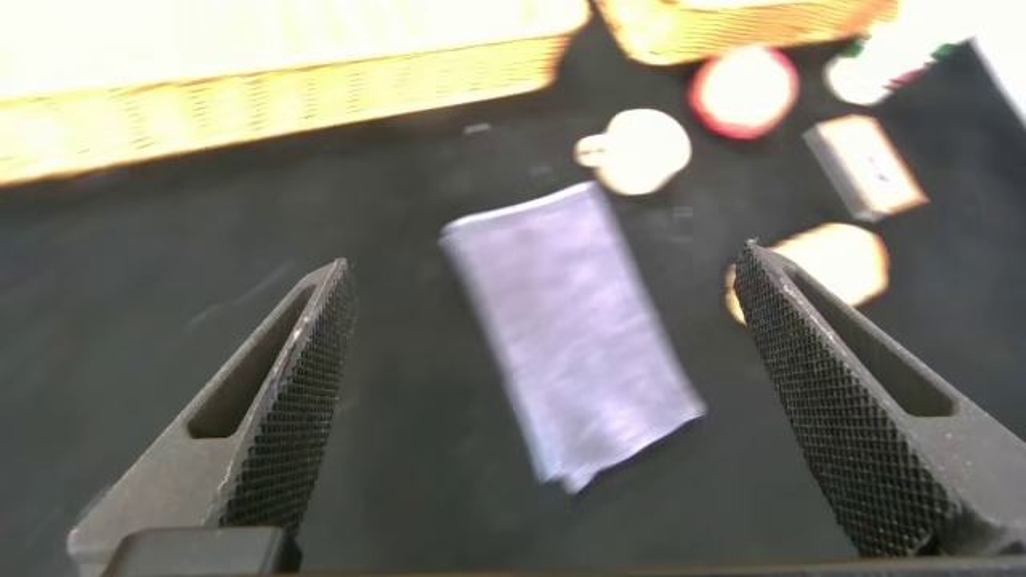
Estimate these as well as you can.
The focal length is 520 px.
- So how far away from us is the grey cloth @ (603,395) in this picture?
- roughly 32.5 centimetres
